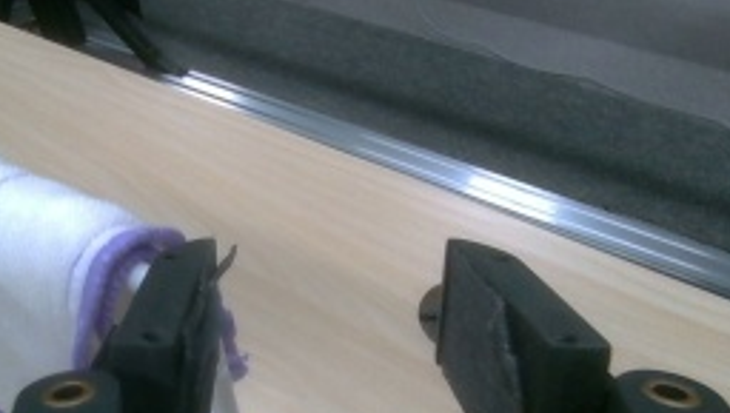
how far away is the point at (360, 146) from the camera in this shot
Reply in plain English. Along the camera's viewing axis, the point at (360, 146) is 1.34 meters out.
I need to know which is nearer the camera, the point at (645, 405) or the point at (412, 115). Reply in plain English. Of the two, the point at (645, 405) and the point at (412, 115), the one nearest the camera is the point at (645, 405).
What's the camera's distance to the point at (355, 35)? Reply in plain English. Judging by eye, the point at (355, 35) is 1.62 meters from the camera.
